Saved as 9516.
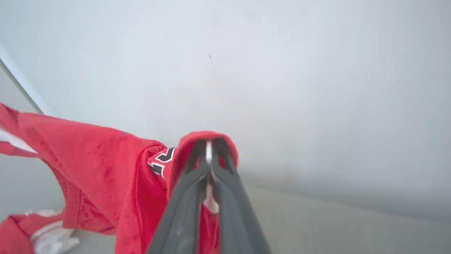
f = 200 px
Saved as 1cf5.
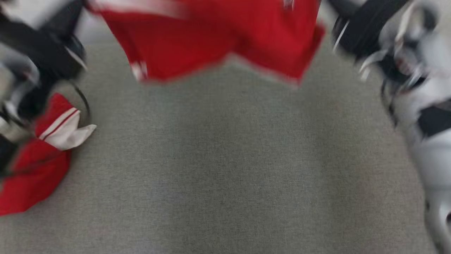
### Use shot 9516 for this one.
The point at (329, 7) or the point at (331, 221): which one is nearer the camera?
the point at (329, 7)

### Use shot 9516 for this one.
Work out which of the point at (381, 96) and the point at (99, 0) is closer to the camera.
the point at (381, 96)

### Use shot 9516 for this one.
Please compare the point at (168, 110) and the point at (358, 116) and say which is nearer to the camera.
the point at (358, 116)

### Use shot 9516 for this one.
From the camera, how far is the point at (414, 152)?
approx. 342 millimetres

